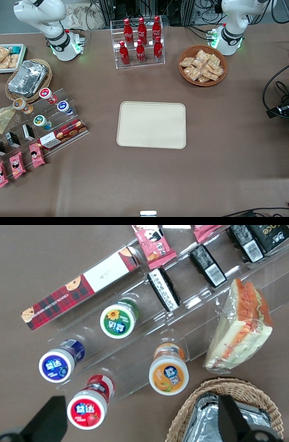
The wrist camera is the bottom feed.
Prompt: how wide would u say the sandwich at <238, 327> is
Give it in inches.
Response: 2.7 in or so.

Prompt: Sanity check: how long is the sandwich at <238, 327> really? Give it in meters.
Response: Looks like 0.134 m.

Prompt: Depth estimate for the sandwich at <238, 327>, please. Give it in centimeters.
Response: Estimated at 32.5 cm.

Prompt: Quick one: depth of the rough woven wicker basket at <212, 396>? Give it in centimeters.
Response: It's 52.8 cm away.

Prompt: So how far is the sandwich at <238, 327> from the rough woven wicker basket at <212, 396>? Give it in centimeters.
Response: I'd say 25.7 cm.

